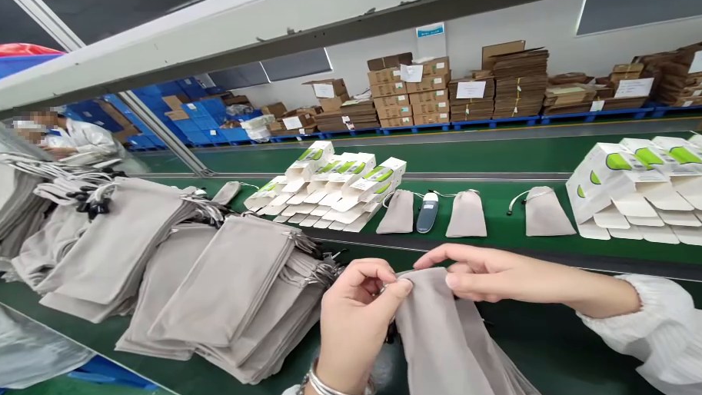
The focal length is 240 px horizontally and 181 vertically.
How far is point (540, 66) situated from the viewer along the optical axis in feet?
7.315

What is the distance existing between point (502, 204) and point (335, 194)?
40.5cm

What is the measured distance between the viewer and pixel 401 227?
1.705 ft

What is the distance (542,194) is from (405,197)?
0.311 m

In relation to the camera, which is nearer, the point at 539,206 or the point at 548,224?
the point at 548,224

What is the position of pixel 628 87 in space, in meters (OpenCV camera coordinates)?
(2.903, -1.552, 2.149)

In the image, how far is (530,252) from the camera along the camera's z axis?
38.2cm

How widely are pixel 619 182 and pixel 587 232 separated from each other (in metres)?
0.134

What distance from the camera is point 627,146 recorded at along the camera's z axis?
405 mm

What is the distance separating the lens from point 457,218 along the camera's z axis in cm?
49.7

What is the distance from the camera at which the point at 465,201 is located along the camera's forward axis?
0.530 meters

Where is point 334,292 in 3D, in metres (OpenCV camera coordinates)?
(-0.014, 0.117, 0.225)

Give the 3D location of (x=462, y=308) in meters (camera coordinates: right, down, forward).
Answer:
(0.132, 0.177, 0.264)

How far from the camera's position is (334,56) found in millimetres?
4590

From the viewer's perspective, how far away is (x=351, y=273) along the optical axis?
0.762ft

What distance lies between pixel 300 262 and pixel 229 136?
5.655 m

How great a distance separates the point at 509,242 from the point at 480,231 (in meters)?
0.060

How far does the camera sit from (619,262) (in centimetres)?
31.4

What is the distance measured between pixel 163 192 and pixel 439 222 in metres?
0.476
